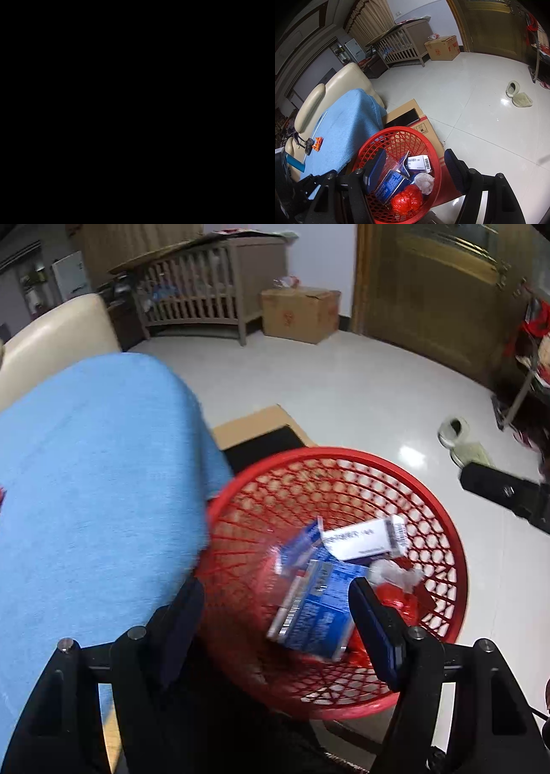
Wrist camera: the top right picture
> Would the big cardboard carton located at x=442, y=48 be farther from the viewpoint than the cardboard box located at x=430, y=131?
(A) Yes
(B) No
(A)
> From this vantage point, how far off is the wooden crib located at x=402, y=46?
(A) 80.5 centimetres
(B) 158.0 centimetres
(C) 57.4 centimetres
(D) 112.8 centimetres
(B)
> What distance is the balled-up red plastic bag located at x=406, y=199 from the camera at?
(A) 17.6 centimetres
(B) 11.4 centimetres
(A)
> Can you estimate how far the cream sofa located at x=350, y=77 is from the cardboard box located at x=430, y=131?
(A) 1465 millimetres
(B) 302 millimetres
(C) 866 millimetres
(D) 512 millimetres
(C)
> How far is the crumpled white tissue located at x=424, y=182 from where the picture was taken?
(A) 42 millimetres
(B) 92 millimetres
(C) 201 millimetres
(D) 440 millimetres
(C)
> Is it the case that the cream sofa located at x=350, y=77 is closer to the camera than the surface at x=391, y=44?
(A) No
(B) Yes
(B)
